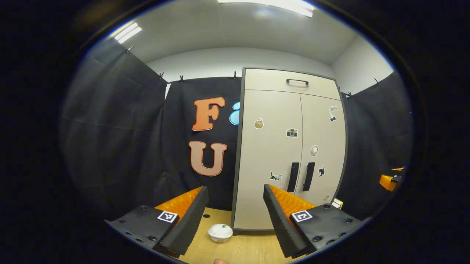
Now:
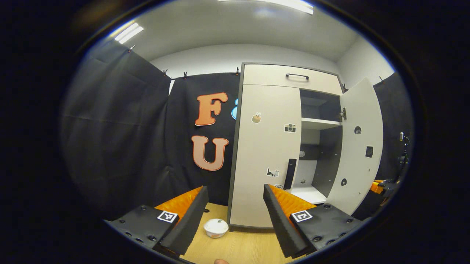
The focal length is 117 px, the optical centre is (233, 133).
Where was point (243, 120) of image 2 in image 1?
[246, 125]
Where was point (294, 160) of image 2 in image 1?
[297, 164]
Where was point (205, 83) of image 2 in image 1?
[203, 88]
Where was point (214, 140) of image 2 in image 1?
[212, 145]
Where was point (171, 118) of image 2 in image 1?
[167, 123]
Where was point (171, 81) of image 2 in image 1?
[167, 85]
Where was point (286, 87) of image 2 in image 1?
[287, 92]
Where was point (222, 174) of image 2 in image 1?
[221, 179]
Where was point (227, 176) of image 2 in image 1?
[229, 182]
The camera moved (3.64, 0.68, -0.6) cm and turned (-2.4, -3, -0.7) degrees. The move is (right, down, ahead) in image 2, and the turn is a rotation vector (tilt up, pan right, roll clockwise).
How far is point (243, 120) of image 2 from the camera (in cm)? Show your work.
In image 1: (246, 125)
Lens distortion: small
With the camera's turn undone = (246, 125) rotated by (2.4, 3, 0.7) degrees = (252, 120)
Parallax in x = 252 - 243 = 9 px, too small to triangulate
Estimated depth: about 49.5 cm
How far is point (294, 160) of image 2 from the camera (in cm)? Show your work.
In image 1: (297, 164)
Lens distortion: too large to triangulate
Estimated depth: about 39.6 cm
